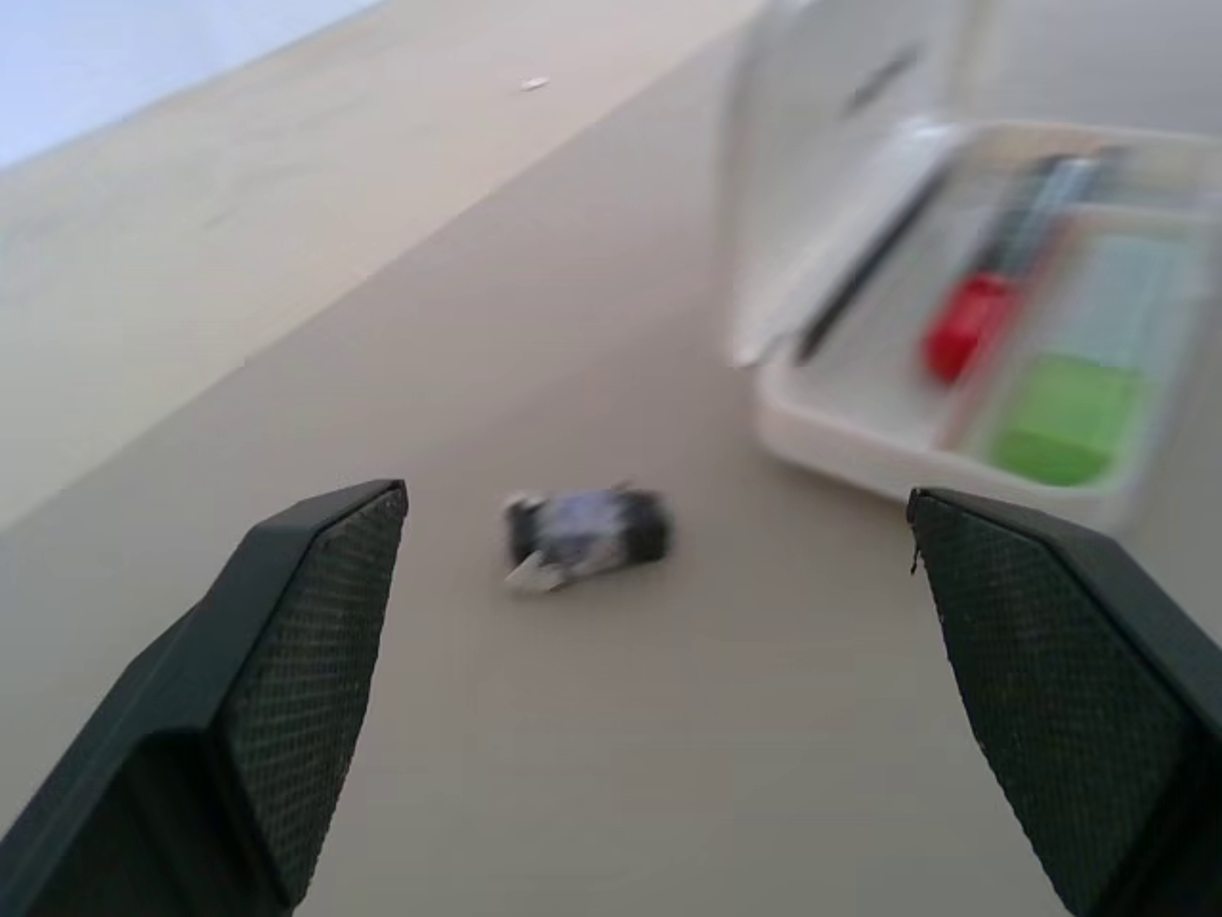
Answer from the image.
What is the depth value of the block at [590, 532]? 18.3 cm, roughly.
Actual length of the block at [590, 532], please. My estimate is 4.1 cm.
